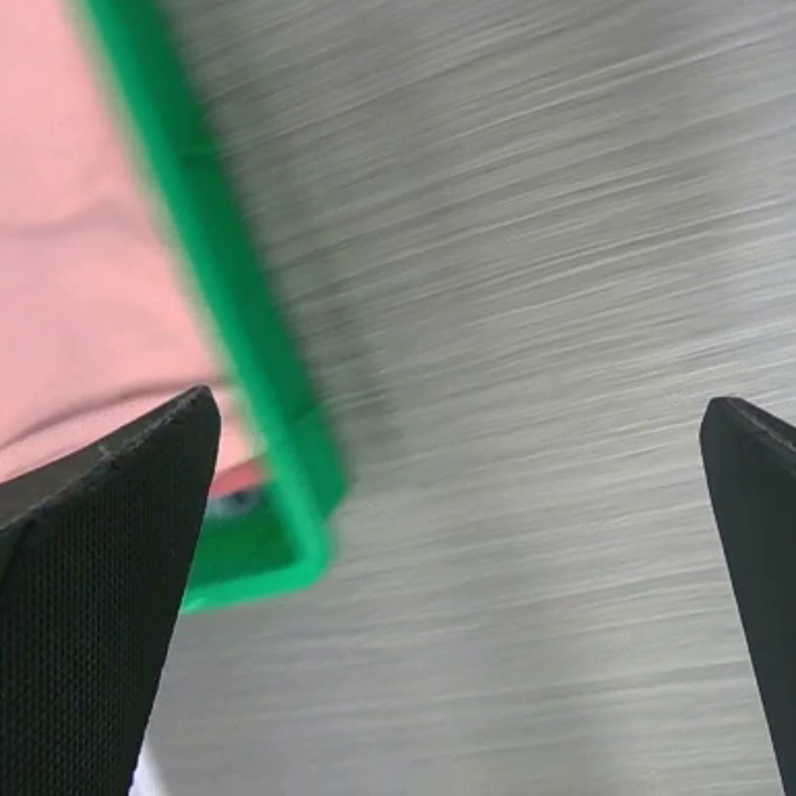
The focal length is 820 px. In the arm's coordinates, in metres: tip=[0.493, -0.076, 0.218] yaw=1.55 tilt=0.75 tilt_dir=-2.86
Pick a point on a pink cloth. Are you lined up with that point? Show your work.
Pink cloth: pixel (9, 311)
Where the gripper would land if it went straight down: (597, 269)
Error right in the image: about -0.267 m
Error up in the image: about -0.024 m
Image right, in the arm's axes = (cos(yaw), sin(yaw)) = (cos(1.55), sin(1.55)) = (0.021, 1.000)
Image up, in the arm's axes = (-sin(yaw), cos(yaw)) = (-1.000, 0.021)
Move = error right * image right + error up * image up = -0.267 * (0.021, 1.000) + (-0.024) * (-1.000, 0.021) = (0.018, -0.268) m
Goal = tip + move = (0.493, -0.076) + (0.018, -0.268) = (0.511, -0.344) m
Length of the move = sqrt(0.018^2 + (-0.268)^2) = 0.269 m
Lined up (within 0.02 m)? 0.269 >= 0.02, so no
